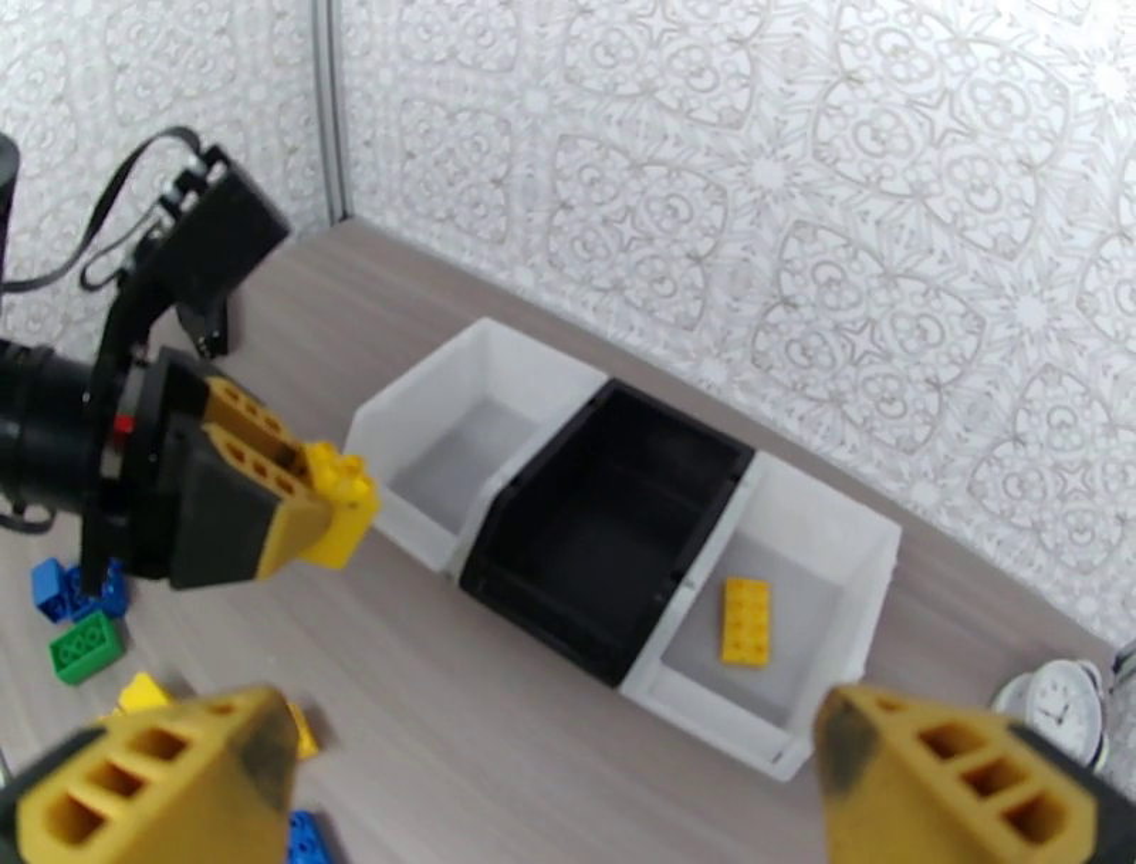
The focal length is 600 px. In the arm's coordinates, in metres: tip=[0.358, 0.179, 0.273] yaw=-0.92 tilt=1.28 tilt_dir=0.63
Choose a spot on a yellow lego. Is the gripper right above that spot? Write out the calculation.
Yellow lego: pixel (747, 596)
Where the gripper would land: (540, 852)
Error right in the image ≈ 0.141 m
Error up in the image ≈ 0.169 m
Image right, in the arm's axes = (cos(yaw), sin(yaw)) = (cos(-0.92), sin(-0.92)) = (0.606, -0.796)
Image up, in the arm's axes = (-sin(yaw), cos(yaw)) = (0.796, 0.606)
Move = error right * image right + error up * image up = 0.141 * (0.606, -0.796) + 0.169 * (0.796, 0.606) = (0.220, -0.010) m
Goal = tip + move = (0.358, 0.179) + (0.220, -0.010) = (0.578, 0.169) m
Distance to move = sqrt(0.220^2 + (-0.010)^2) = 0.220 m
Lined up (within 0.02 m)? 0.220 >= 0.02, so no
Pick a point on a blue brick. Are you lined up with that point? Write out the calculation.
Blue brick: pixel (306, 841)
Where the gripper would land: (540, 852)
Error right in the image ≈ -0.132 m
Error up in the image ≈ -0.013 m
Image right, in the arm's axes = (cos(yaw), sin(yaw)) = (cos(-0.92), sin(-0.92)) = (0.606, -0.796)
Image up, in the arm's axes = (-sin(yaw), cos(yaw)) = (0.796, 0.606)
Move = error right * image right + error up * image up = -0.132 * (0.606, -0.796) + (-0.013) * (0.796, 0.606) = (-0.090, 0.097) m
Goal = tip + move = (0.358, 0.179) + (-0.090, 0.097) = (0.268, 0.276) m
Distance to move = sqrt((-0.090)^2 + 0.097^2) = 0.132 m
Lined up (within 0.02 m)? 0.132 >= 0.02, so no
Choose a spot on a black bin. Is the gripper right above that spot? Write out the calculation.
Black bin: pixel (585, 547)
Where the gripper would land: (540, 852)
Error right in the image ≈ 0.031 m
Error up in the image ≈ 0.217 m
Image right, in the arm's axes = (cos(yaw), sin(yaw)) = (cos(-0.92), sin(-0.92)) = (0.606, -0.796)
Image up, in the arm's axes = (-sin(yaw), cos(yaw)) = (0.796, 0.606)
Move = error right * image right + error up * image up = 0.031 * (0.606, -0.796) + 0.217 * (0.796, 0.606) = (0.192, 0.107) m
Goal = tip + move = (0.358, 0.179) + (0.192, 0.107) = (0.550, 0.286) m
Distance to move = sqrt(0.192^2 + 0.107^2) = 0.220 m
Lined up (within 0.02 m)? 0.220 >= 0.02, so no
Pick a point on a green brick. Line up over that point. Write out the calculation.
Green brick: pixel (88, 645)
Where the gripper would land: (540, 852)
Error right in the image ≈ -0.338 m
Error up in the image ≈ 0.078 m
Image right, in the arm's axes = (cos(yaw), sin(yaw)) = (cos(-0.92), sin(-0.92)) = (0.606, -0.796)
Image up, in the arm's axes = (-sin(yaw), cos(yaw)) = (0.796, 0.606)
Move = error right * image right + error up * image up = -0.338 * (0.606, -0.796) + 0.078 * (0.796, 0.606) = (-0.143, 0.316) m
Goal = tip + move = (0.358, 0.179) + (-0.143, 0.316) = (0.215, 0.495) m
Distance to move = sqrt((-0.143)^2 + 0.316^2) = 0.347 m
Lined up to begin with (within 0.02 m)? 0.347 >= 0.02, so no
